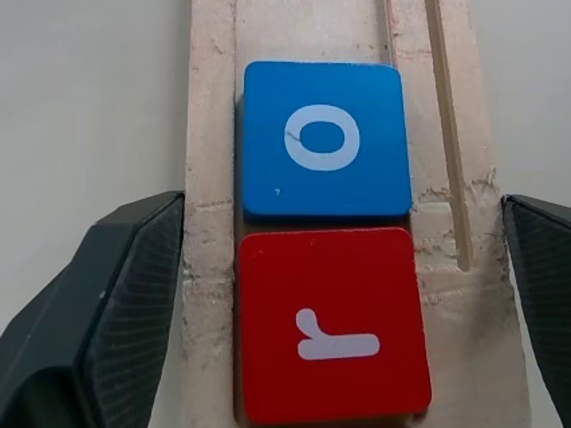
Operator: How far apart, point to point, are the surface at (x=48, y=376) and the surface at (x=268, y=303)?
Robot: 3.8 cm
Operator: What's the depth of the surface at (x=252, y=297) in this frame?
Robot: 9.0 cm
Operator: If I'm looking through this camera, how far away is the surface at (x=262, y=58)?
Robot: 10.8 cm
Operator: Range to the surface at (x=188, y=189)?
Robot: 10.2 cm
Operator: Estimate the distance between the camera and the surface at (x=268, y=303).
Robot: 9.0 cm
